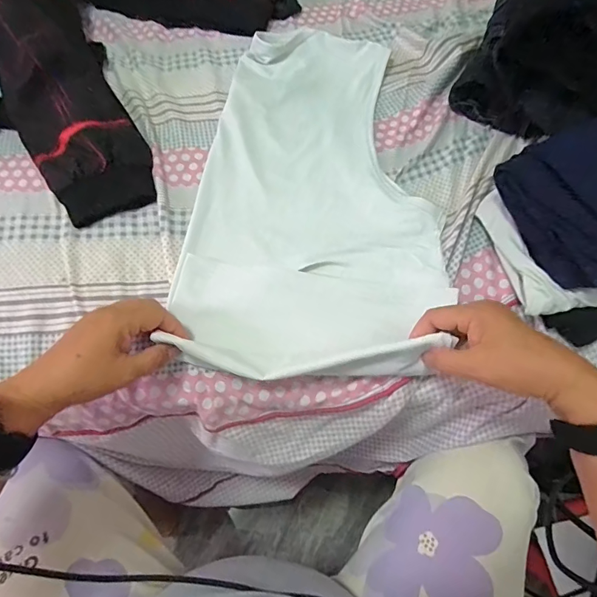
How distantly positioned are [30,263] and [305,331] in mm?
288

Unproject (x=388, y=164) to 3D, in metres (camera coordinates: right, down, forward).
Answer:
(0.106, -0.158, 0.492)

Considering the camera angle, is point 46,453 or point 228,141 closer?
point 46,453

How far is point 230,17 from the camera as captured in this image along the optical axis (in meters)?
0.60

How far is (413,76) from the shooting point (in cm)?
56.4

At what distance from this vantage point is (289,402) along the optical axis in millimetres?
395

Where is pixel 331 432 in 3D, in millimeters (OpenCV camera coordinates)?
(33, 137, 426)

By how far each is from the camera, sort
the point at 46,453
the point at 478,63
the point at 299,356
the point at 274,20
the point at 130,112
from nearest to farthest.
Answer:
the point at 299,356
the point at 46,453
the point at 478,63
the point at 130,112
the point at 274,20

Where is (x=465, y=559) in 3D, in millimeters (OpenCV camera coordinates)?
(153, 239, 384)

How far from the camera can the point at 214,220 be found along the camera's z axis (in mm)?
456

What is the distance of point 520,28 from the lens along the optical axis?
426 mm

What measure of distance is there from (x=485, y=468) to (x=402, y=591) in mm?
139

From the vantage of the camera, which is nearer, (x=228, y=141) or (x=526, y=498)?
(x=526, y=498)

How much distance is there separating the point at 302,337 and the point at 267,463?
0.505 ft

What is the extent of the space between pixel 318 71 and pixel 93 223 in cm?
35.4

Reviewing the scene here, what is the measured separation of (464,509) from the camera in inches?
15.80

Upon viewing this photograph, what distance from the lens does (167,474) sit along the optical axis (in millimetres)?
548

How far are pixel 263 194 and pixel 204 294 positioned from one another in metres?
0.14

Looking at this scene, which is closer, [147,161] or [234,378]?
[234,378]

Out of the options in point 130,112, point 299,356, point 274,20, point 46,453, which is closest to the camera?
point 299,356

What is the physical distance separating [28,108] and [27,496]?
422 mm

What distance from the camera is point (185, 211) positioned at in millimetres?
467

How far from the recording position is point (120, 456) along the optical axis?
49.1 cm
